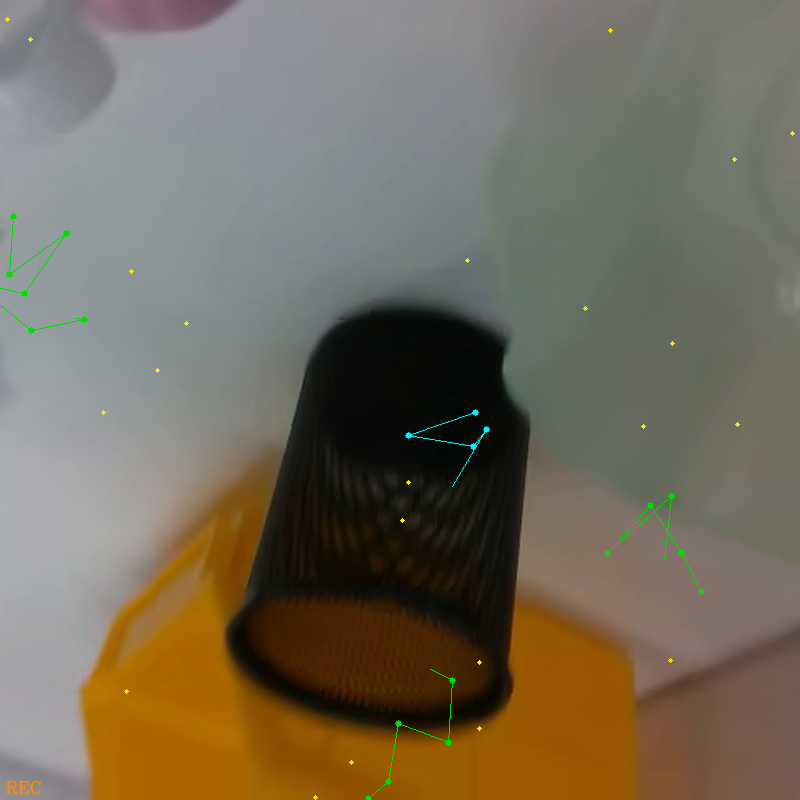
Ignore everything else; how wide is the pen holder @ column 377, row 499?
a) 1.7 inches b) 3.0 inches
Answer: b
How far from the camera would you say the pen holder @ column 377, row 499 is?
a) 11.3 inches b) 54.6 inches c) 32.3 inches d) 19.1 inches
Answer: a
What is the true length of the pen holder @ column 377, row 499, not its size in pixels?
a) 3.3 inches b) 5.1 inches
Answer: b
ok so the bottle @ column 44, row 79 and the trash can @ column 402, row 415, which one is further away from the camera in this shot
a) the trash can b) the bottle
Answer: a
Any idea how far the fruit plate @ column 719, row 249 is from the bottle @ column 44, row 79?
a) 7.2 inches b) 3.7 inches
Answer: a
